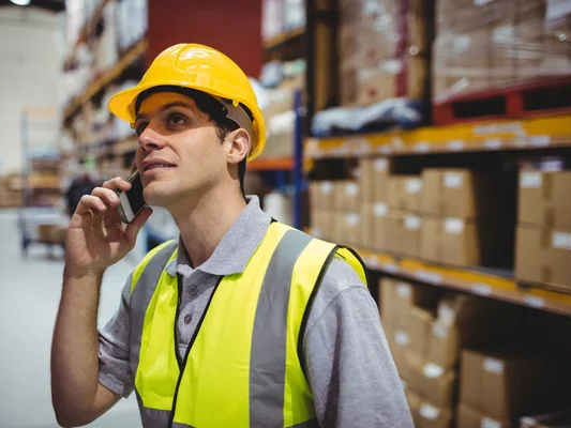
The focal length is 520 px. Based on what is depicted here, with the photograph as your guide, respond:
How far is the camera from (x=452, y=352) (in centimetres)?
289

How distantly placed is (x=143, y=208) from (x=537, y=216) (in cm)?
177

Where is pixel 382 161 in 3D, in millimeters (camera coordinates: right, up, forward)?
(624, 339, 3326)

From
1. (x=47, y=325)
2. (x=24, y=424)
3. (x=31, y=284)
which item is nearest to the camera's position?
(x=24, y=424)

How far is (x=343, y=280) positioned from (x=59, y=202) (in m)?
15.4

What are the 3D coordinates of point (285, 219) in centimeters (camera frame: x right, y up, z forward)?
(0, -5, 451)

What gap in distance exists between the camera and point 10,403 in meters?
2.67

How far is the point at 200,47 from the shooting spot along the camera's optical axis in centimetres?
143

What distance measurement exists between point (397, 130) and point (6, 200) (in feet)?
54.3

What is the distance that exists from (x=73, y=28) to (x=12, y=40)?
10.7 ft

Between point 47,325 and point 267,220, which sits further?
point 47,325

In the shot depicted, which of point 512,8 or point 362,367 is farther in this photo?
point 512,8

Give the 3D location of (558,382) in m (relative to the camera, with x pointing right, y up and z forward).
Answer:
(1.45, -0.89, 2.75)

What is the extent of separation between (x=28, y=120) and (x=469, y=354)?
15180 millimetres

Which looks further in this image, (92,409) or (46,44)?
(46,44)

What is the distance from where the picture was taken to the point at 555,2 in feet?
7.33

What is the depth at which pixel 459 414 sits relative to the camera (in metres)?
2.81

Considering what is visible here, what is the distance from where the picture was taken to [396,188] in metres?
3.21

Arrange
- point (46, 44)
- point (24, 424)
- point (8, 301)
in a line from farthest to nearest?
point (46, 44)
point (8, 301)
point (24, 424)

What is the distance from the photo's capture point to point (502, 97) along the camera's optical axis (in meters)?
2.58

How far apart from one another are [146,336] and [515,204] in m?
2.28

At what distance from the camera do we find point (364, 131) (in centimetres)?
330

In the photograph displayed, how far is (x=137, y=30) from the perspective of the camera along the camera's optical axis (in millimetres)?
6283
